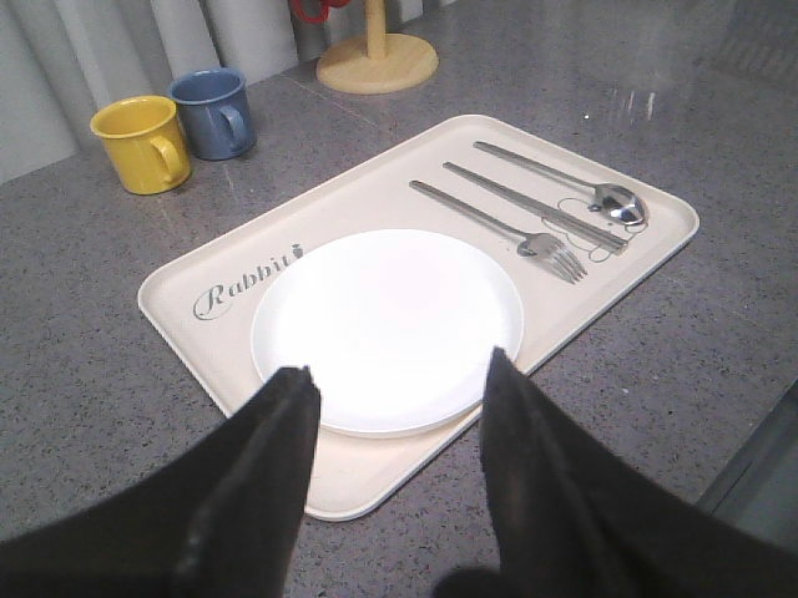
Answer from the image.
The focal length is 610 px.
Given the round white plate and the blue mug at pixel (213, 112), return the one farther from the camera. the blue mug
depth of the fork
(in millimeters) 483mm
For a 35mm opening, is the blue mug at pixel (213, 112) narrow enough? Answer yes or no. no
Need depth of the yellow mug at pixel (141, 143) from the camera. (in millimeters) 541mm
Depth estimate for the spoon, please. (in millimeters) 508mm
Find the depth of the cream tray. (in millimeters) 541mm
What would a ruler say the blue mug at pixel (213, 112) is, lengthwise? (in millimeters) 93mm
